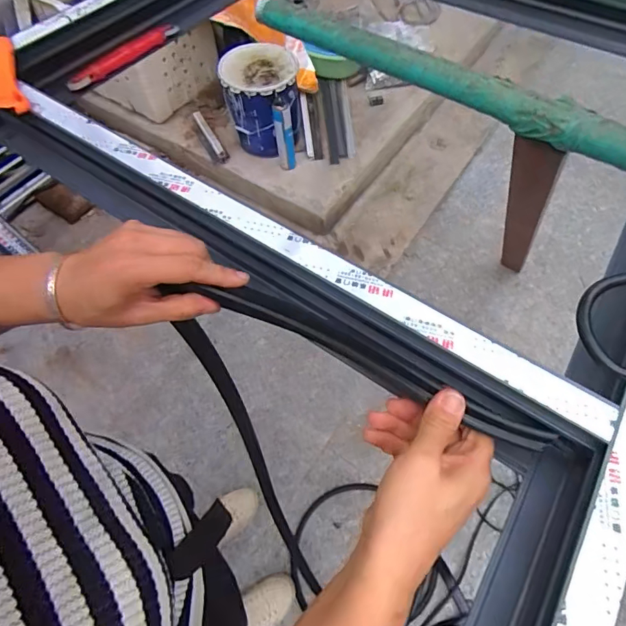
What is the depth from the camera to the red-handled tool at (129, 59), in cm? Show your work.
Opposite edges: (69, 90), (173, 27)
Physical size across the view ≈ 17.8 cm
Apparent size = √((173 − 69)² + (90 − 27)²) = 122 px
Focal length ≈ 440 px
Distance from the camera = focal length × physical size / apparent size = 440 × 17.8 / 122 = 64.2 cm
